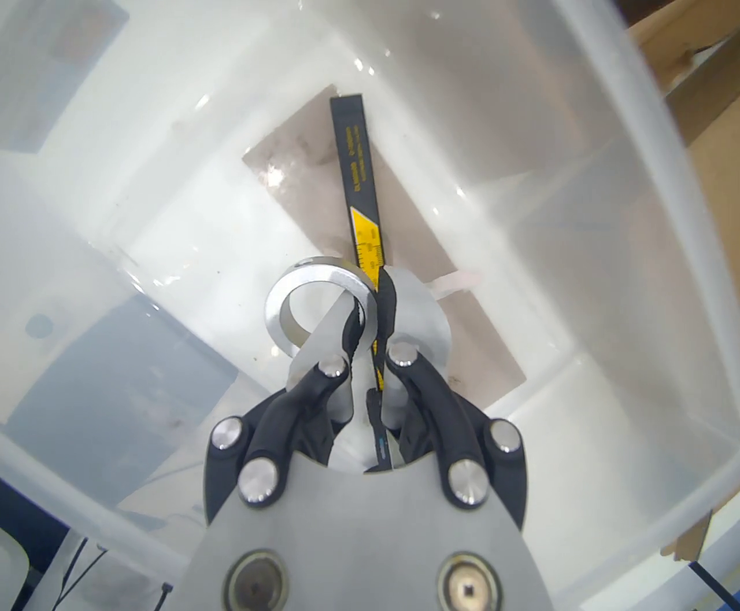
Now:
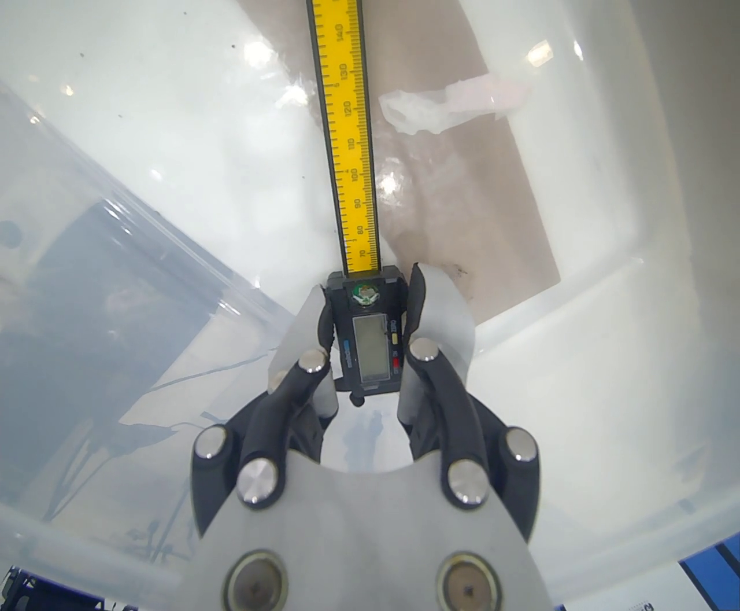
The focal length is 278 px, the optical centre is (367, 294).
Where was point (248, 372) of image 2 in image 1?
hidden
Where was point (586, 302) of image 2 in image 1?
[547, 393]
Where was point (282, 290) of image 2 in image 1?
hidden
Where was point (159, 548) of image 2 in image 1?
out of view
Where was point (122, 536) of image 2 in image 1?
out of view
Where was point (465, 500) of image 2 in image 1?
on the gripper
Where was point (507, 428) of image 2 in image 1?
on the gripper
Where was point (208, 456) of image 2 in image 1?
on the gripper
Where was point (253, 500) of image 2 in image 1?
on the gripper
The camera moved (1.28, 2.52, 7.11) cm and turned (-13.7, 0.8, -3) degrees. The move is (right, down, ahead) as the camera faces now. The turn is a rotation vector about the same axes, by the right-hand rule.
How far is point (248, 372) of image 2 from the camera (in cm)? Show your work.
Same point in image 1: hidden, so can't triangulate
Estimated depth ~ 15.4 cm
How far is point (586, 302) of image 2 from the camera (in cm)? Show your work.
Same point in image 1: (547, 393)
Lens distortion: small
With the camera's turn undone = (547, 393) rotated by (13.7, -0.8, 3) degrees = (528, 331)
Shift in x = 528 - 586 = -58 px
Pixels from centre = 528 - 367 = 161 px
Depth = (focal length * move right - pixels from centre * move ahead) / shift = (278 * 1.28 - 161 * 7.11) / (-58) = (355.84 - 1144.71) / (-58) = -788.87 / (-58) = 13.6 cm
